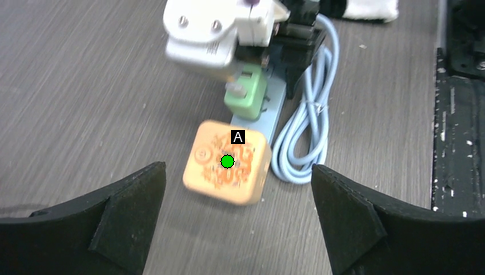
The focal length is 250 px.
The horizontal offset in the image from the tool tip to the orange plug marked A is 0.8 cm to the left.
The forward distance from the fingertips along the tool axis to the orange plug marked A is 2.0 cm.
